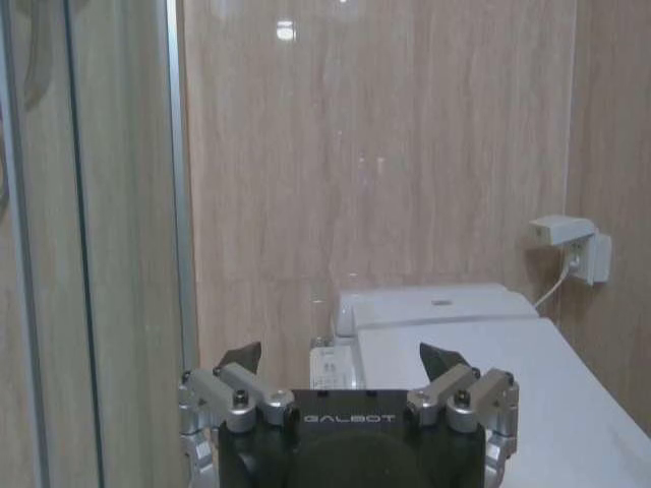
(1) Guess how far the spot at <176, 275> is from the lens. (Unit: centimetres)
Solution: Approximately 85.8 cm.
(2) distance from the spot at <260, 143> to the spot at <492, 275> (centimetres)?
Solution: That's roughly 72.4 cm.
(3) What distance is the spot at <492, 275> from the camera at (centimetres)?
Solution: I'd estimate 97.2 cm.
(4) Estimate, in the real 3D scene, the distance from the spot at <549, 279> to the spot at <462, 61>. (Unit: centimetres)
Solution: Approximately 54.7 cm.
(5) Could you work out the distance between the spot at <307, 169> and the spot at <565, 178> (centimetres)?
Solution: They're about 75.2 cm apart.
(6) Estimate the distance from the camera to the spot at <307, 169>. (Unit: centimetres)
Solution: It's about 90.6 cm away.
